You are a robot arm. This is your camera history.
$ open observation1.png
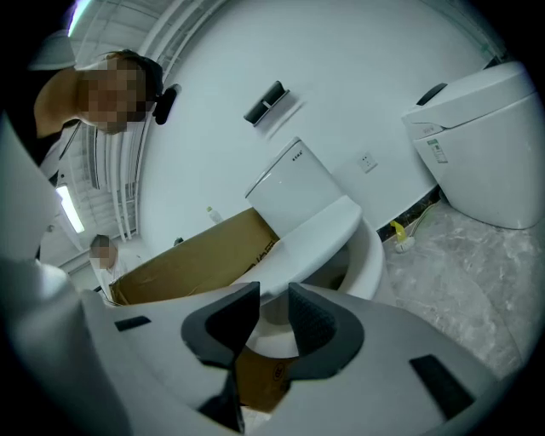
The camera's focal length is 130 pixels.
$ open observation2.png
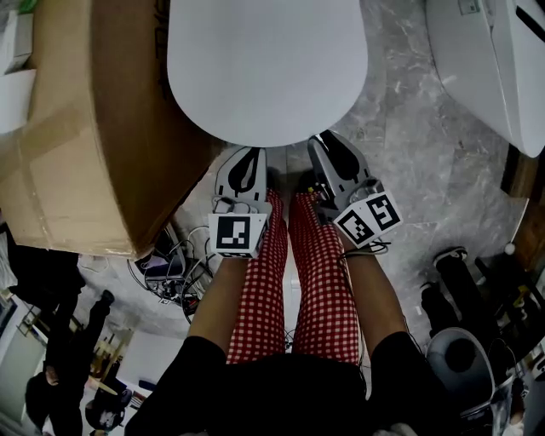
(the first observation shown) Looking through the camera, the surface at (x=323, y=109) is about 537 mm away.
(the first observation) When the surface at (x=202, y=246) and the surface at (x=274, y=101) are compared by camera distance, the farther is the surface at (x=274, y=101).
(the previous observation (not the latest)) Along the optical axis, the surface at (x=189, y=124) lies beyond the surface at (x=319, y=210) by 389 mm.
